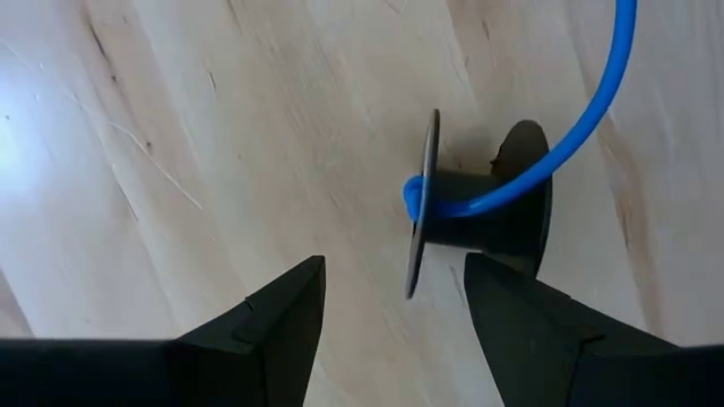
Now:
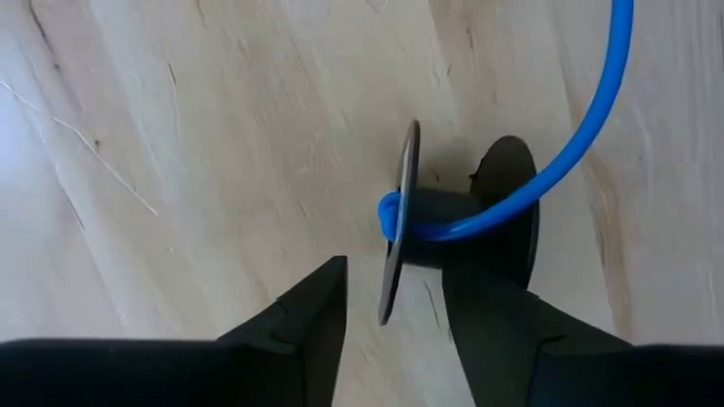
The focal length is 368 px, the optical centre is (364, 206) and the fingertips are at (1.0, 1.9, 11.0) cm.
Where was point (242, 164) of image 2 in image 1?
[276, 159]
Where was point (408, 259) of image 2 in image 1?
[430, 237]
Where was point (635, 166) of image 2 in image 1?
[655, 146]
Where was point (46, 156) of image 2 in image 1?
[105, 157]
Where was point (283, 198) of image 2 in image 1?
[314, 190]
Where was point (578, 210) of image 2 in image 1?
[598, 190]
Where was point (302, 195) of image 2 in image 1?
[332, 186]
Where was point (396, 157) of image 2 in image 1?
[420, 147]
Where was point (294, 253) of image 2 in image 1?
[325, 241]
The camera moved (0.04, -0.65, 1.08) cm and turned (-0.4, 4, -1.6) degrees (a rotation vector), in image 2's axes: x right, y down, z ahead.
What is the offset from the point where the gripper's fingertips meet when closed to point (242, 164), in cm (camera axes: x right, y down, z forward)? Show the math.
Match in image 1: (276, 159)
Lens distortion: small
Corrected for the turn = (276, 159) rotated by (0.4, -4, 1.6) degrees = (250, 153)
Shift in y = 153 - 164 = -11 px
Pixels from centre = 153 - 206 = -53 px
Depth = (focal length × move down - pixels from centre × move ahead) / shift = (368 × (-0.65) - (-53) × 1.08) / (-11) = (-239.2 - (-57.24)) / (-11) = -181.96 / (-11) = 16.5 cm
Right of the camera = (x - centre x) × depth / focal length = (242 - 364) × 16.5 / 368 = -5.5 cm
Down from the camera = (y - centre y) × depth / focal length = (164 - 206) × 16.5 / 368 = -1.9 cm
From the fingertips = (right, down, depth) - fingertips = (-5.5, -1.9, 16.5) - (1.0, 1.9, 11.0) = (-6.5, -3.8, 5.5) cm
Between the fingers? no
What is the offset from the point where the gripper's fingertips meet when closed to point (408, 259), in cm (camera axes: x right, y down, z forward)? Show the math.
Match in image 1: (430, 237)
Lens distortion: small
Corrected for the turn = (430, 237) rotated by (0.4, -4, 1.6) degrees = (403, 236)
Shift in y = 236 - 259 = -23 px
Pixels from centre = 236 - 206 = 30 px
Depth = (focal length × move down - pixels from centre × move ahead) / shift = (368 × (-0.65) - 30 × 1.08) / (-23) = (-239.2 - 32.4) / (-23) = -271.6 / (-23) = 11.8 cm
Right of the camera = (x - centre x) × depth / focal length = (408 - 364) × 11.8 / 368 = 1.4 cm
Down from the camera = (y - centre y) × depth / focal length = (259 - 206) × 11.8 / 368 = 1.7 cm
From the fingertips = (right, down, depth) - fingertips = (1.4, 1.7, 11.8) - (1.0, 1.9, 11.0) = (0.4, -0.2, 0.8) cm
Between the fingers? maybe
